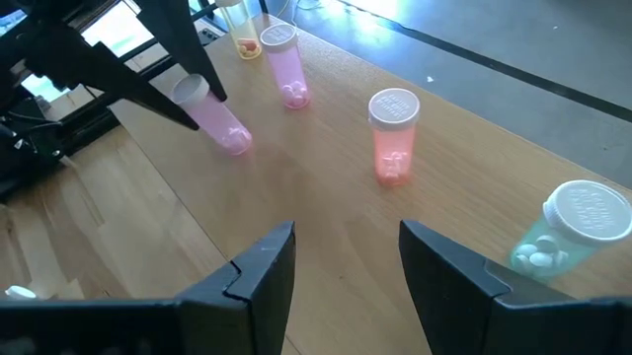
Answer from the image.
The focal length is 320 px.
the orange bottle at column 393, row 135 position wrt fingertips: Right 2.7 centimetres; up 1.7 centimetres; forward 7.2 centimetres
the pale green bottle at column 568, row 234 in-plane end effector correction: Right 8.2 centimetres; down 0.6 centimetres
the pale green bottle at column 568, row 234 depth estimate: 12.0 centimetres
